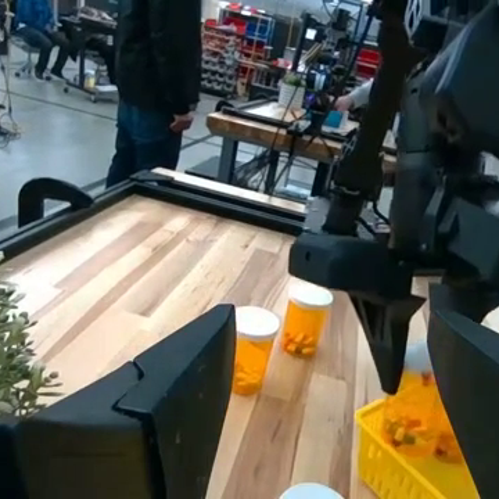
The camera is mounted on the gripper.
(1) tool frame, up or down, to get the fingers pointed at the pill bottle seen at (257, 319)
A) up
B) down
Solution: B
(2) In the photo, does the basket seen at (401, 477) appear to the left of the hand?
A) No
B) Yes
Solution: A
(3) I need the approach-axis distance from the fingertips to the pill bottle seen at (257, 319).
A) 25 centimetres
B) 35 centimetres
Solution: A
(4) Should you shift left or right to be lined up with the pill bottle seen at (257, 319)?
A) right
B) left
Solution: B
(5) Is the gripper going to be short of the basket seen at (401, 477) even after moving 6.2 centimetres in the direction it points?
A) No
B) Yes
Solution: B
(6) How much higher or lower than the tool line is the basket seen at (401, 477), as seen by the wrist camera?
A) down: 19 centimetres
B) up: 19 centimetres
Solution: A
